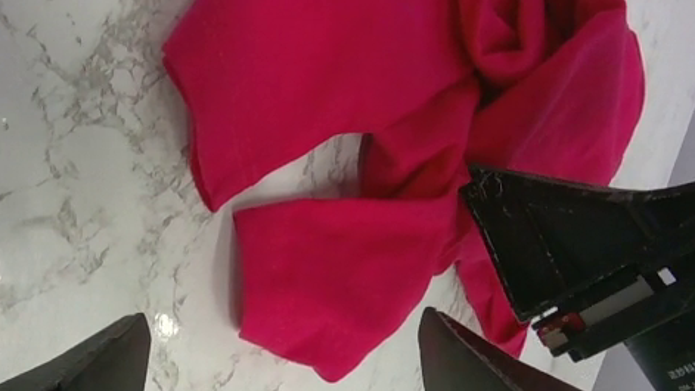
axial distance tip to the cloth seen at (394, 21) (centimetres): 13.1
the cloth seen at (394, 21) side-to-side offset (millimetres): right by 43
